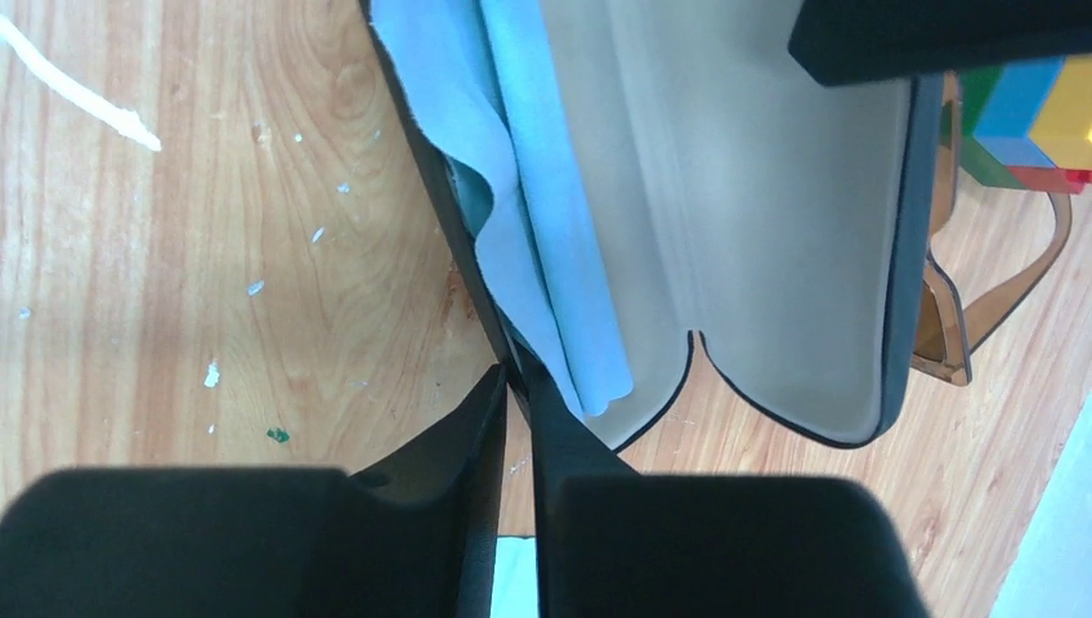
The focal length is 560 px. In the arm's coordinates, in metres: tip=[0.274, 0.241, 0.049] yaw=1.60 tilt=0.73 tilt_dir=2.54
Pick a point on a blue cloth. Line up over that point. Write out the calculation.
Blue cloth: at (536, 247)
Where the gripper would land: (474, 340)
Gap right in the picture ≈ 0.005 m
Gap up in the picture ≈ 0.035 m
Picture right, in the arm's axes = (cos(yaw), sin(yaw)) = (cos(1.60), sin(1.60)) = (-0.029, 1.000)
Picture up, in the arm's axes = (-sin(yaw), cos(yaw)) = (-1.000, -0.029)
Move = gap right × picture right + gap up × picture up = 0.005 × (-0.029, 1.000) + 0.035 × (-1.000, -0.029) = (-0.035, 0.004) m
Goal = tip + move = (0.274, 0.241) + (-0.035, 0.004) = (0.239, 0.245) m
Length of the move = √((-0.035)² + 0.004²) = 0.035 m
Lined up to begin with (within 0.02 m)? 0.035 ≥ 0.02, so no
